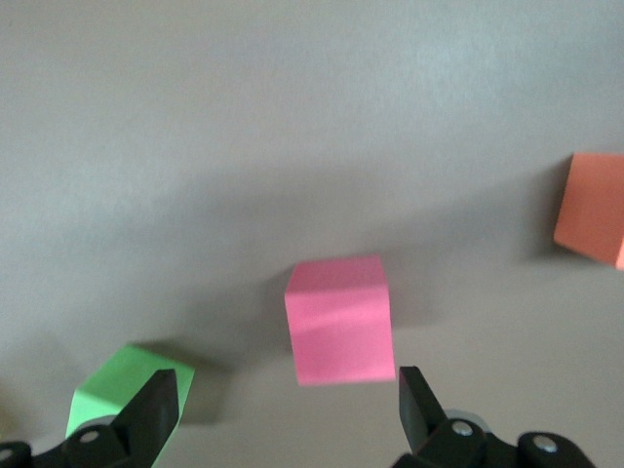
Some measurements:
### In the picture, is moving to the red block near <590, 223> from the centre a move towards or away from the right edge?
towards

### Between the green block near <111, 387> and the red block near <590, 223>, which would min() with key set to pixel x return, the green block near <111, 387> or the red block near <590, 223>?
the green block

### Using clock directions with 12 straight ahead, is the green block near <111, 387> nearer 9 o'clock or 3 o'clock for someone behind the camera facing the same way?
9 o'clock

